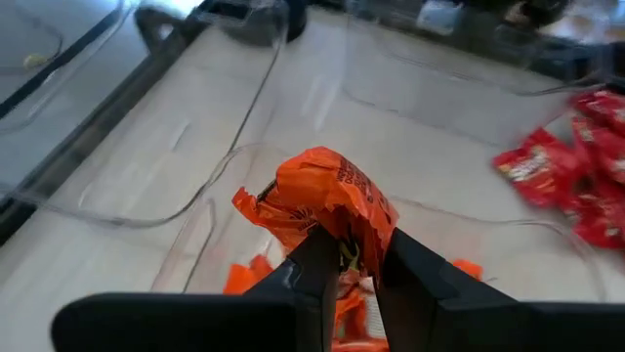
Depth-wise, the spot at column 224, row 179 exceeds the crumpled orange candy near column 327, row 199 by 24.1 centimetres.
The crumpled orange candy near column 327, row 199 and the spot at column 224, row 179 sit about 26.0 centimetres from each other.
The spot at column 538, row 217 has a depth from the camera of 33.1 centimetres.
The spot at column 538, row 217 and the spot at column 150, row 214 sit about 39.7 centimetres from each other.
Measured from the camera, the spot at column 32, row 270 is 27.3 centimetres away.
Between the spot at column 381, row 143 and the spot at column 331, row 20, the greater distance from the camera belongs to the spot at column 331, row 20.
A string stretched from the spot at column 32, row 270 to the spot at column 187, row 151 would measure 17.0 centimetres.
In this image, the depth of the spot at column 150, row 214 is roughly 30.6 centimetres.
